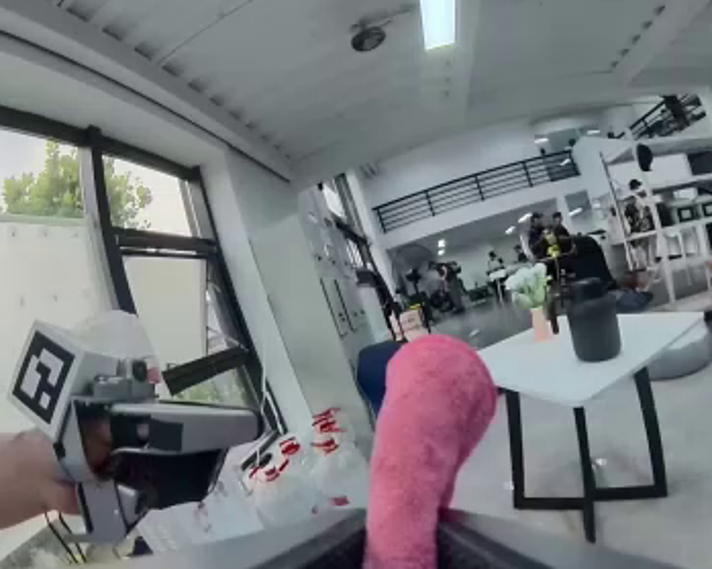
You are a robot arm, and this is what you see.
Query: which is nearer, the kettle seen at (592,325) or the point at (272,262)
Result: kettle seen at (592,325)
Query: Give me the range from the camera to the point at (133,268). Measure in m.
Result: 1.7
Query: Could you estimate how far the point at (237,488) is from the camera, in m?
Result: 1.0
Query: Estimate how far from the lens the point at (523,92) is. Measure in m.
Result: 2.9
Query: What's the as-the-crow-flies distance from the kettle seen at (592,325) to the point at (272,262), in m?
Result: 2.0
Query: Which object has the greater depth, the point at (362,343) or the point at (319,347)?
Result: point at (362,343)
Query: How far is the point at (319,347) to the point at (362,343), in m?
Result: 0.5
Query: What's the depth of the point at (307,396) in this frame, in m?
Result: 2.2
